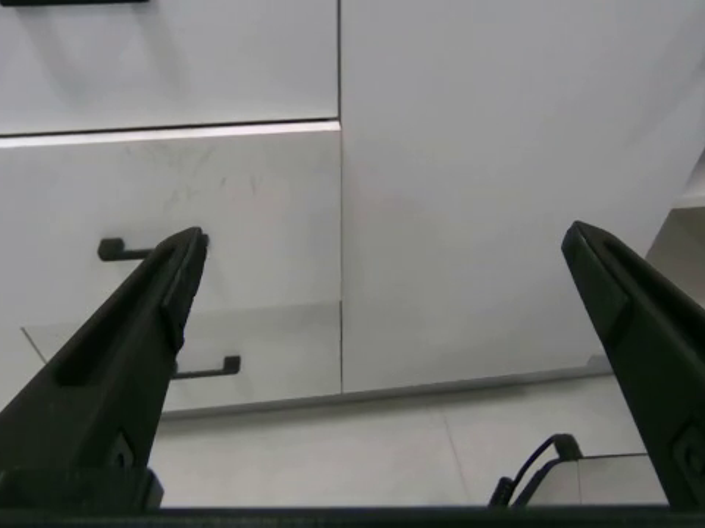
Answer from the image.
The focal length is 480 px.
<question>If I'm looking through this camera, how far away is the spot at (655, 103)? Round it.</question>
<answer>About 48 cm from the camera.</answer>
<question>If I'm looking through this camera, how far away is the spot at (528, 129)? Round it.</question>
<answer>About 47 cm from the camera.</answer>
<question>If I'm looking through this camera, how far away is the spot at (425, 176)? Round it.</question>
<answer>About 49 cm from the camera.</answer>
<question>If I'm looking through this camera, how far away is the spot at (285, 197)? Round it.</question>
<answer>About 46 cm from the camera.</answer>
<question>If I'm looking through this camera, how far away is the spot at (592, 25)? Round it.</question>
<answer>About 42 cm from the camera.</answer>
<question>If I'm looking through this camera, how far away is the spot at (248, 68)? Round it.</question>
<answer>About 40 cm from the camera.</answer>
